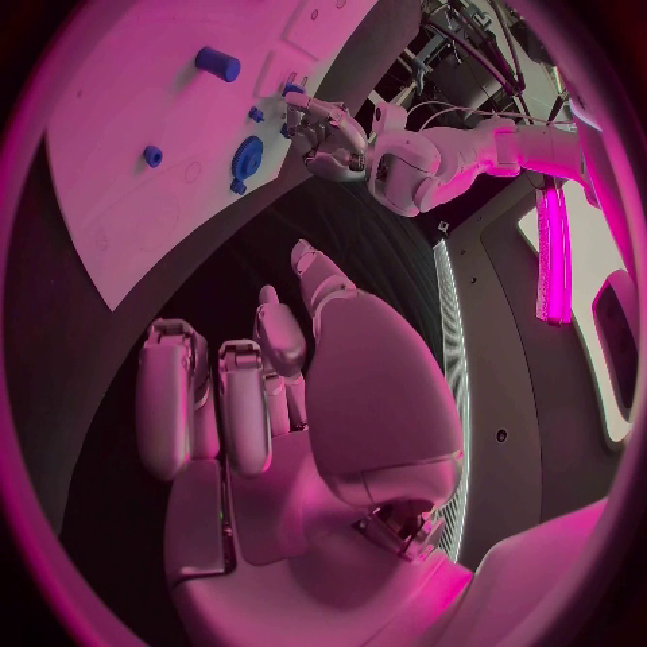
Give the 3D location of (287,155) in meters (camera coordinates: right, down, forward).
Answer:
(-0.072, -0.311, 0.348)

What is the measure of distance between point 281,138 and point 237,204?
0.134 metres

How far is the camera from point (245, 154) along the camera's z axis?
0.663 feet

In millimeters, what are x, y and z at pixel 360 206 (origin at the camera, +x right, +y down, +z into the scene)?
(341, -765, 1348)

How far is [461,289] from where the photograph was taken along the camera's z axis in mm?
1645

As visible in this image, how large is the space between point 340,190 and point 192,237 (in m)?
1.261

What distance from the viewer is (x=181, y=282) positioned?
28.2cm

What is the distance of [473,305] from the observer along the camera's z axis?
4.619 ft

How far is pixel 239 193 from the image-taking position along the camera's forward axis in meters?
0.249

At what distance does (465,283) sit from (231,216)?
2.244 metres

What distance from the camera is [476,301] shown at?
139.8cm

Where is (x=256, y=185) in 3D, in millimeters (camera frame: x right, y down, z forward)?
(-126, -226, 317)

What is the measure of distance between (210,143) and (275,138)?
0.152 m

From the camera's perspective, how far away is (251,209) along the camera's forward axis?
0.389 meters

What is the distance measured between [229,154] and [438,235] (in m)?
2.972

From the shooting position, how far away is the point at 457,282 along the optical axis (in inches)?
68.48

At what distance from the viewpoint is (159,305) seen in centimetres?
24.3
